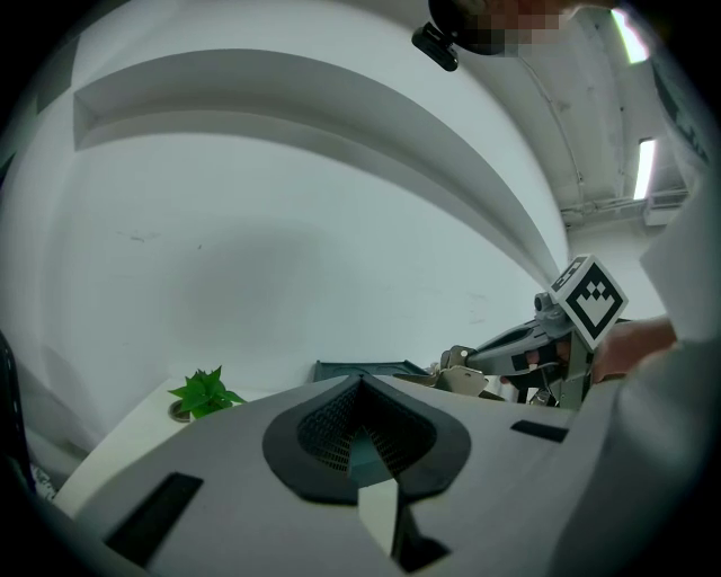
Prompt: How far into the scene is the spot at pixel column 297, row 338, counting from the camera?
1. 345mm
2. 712mm
Response: 1

Prompt: How far off is the spot at pixel column 372, row 168 from the spot at pixel column 249, row 406?
1. 930mm
2. 538mm
Response: 2

Prompt: What distance separates the spot at pixel column 311, row 349 from the camera?
1. 356mm
2. 199mm
Response: 1

Prompt: dist the spot at pixel column 215, row 366 to the spot at pixel column 439, row 225?
1. 88mm
2. 177mm
3. 721mm
4. 357mm
Response: 3

Prompt: For this image, determine the depth of the spot at pixel column 372, row 168.
1. 416mm
2. 294mm
Response: 1

Prompt: How far is the spot at pixel column 311, row 349 to the spot at pixel column 297, row 338?
1. 59mm
2. 27mm
3. 40mm
Response: 3

